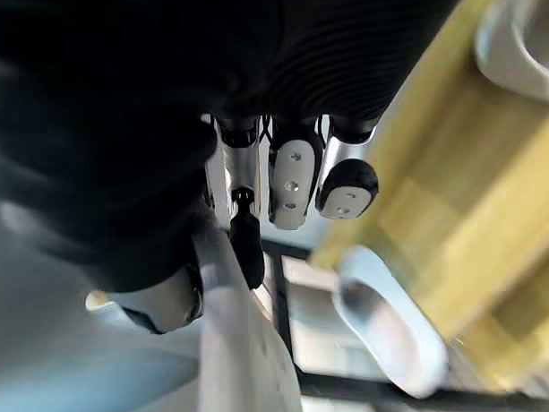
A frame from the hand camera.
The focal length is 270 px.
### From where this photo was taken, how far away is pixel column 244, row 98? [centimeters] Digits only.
6.1

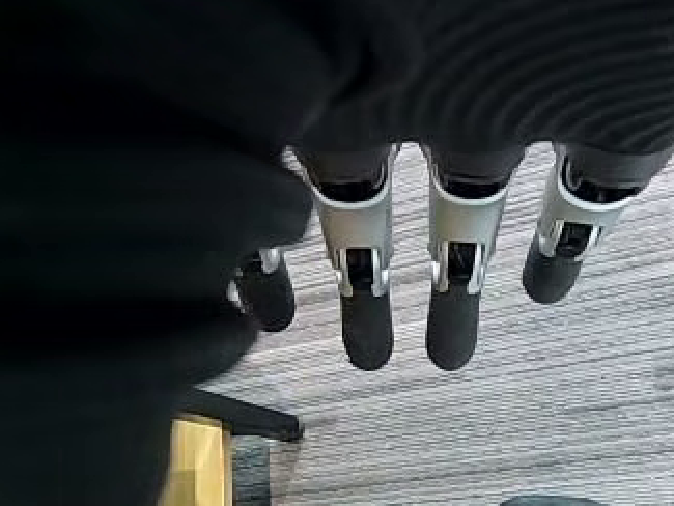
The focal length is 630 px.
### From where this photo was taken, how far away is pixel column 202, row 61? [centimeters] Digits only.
4.4

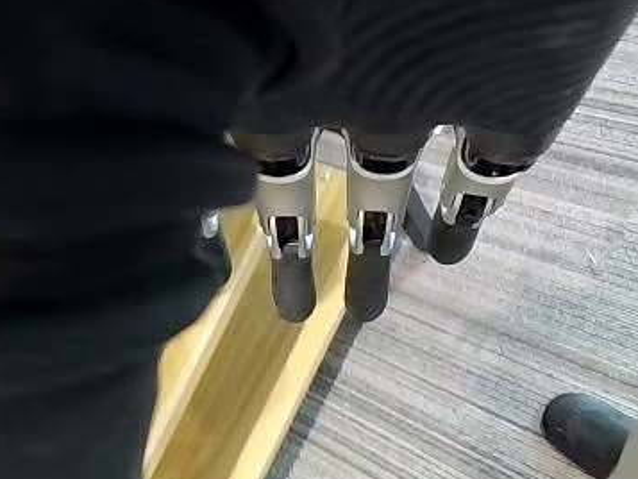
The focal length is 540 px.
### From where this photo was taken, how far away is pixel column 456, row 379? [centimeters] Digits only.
57.2

